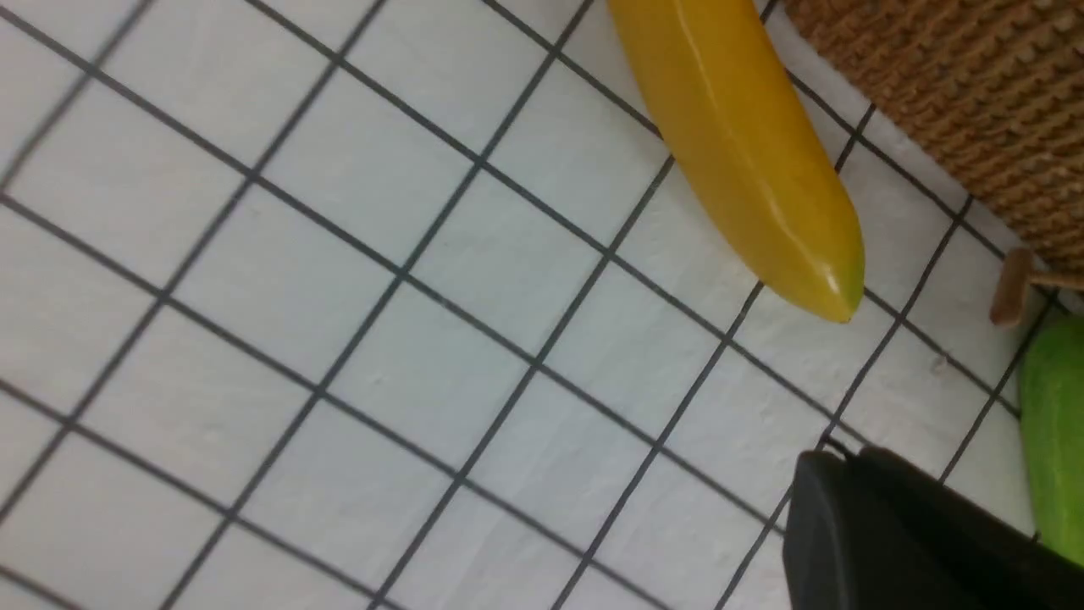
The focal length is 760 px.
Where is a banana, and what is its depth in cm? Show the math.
Pixel: (744, 160)
Opposite edges: (689, 180), (808, 120)
Size in pixels = √((808 - 689)² + (180 - 120)²) = 133 px
Physical size ≈ 3.8 cm
Depth = focal length · physical size / size in pixels = 760 · 3.8 / 133 = 21.7 cm
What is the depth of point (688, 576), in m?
0.247
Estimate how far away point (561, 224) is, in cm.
23.5
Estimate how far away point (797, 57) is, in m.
0.251
